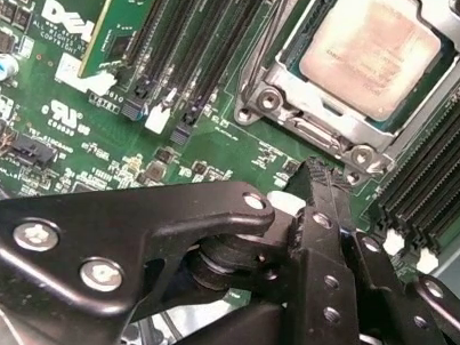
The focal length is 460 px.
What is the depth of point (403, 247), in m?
0.207
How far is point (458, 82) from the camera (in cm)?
18.3
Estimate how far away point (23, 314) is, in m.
0.065
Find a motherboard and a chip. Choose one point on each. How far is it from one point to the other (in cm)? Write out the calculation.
Motherboard: pixel (88, 66), depth: about 14.8 cm
Chip: pixel (370, 53), depth: about 16.9 cm
Gap in the image plane: about 9.7 cm
Depth gap = 16.9 - 14.8 = 2.1 cm
Total distance = sqrt(gap in the image plane^2 + depth gap^2) = sqrt(9.7^2 + 2.1^2) = 9.9 cm
